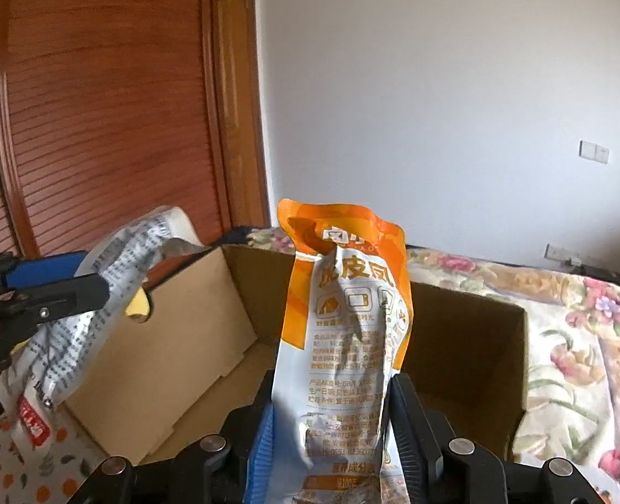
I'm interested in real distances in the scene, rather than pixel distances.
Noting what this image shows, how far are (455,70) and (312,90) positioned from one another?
827mm

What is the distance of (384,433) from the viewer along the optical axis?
0.310 ft

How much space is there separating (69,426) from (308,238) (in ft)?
1.192

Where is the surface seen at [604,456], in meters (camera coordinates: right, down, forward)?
(0.552, 0.366, 0.363)

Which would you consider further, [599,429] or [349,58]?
[349,58]

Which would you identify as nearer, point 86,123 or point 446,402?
point 446,402

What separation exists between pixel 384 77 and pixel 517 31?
77.2cm

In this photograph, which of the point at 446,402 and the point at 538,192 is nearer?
the point at 446,402

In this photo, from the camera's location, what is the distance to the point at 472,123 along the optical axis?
4.959 feet

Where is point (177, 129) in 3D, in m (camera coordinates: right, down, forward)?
(-0.408, -0.381, 0.938)

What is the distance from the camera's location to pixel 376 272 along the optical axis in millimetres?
129

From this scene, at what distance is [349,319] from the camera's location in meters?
0.117

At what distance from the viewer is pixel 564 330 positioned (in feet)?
2.327

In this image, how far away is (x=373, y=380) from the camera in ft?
0.340

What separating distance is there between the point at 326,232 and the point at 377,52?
1842mm

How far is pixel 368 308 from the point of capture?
118 millimetres

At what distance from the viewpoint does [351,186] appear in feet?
6.604
